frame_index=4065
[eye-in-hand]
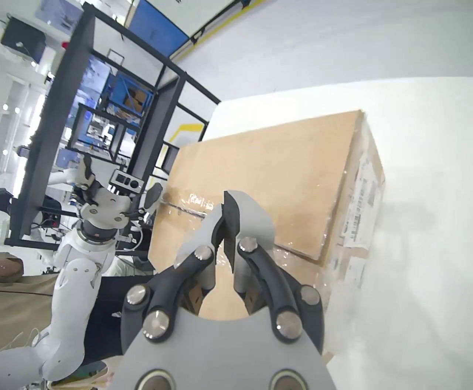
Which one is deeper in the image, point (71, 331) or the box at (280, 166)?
Point (71, 331)

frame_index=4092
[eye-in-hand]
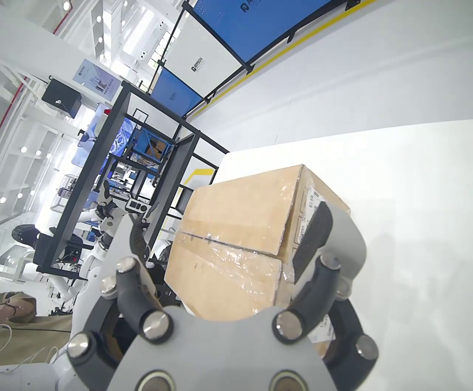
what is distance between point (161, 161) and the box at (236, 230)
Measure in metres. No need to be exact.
3.24 metres

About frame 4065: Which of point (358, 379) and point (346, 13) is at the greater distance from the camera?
Point (346, 13)

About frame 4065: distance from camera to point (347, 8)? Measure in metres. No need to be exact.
1.02 metres

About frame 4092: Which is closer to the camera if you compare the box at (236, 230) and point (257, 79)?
The box at (236, 230)

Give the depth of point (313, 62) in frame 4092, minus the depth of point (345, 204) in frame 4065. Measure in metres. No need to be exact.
1.37 metres

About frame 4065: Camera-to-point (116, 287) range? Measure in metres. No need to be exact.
0.69 metres

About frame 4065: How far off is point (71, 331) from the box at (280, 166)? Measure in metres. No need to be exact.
0.58 metres

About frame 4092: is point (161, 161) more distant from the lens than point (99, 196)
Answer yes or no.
Yes

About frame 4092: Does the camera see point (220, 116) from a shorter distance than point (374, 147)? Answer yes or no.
No

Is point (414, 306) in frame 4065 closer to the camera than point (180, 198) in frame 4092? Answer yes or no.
Yes

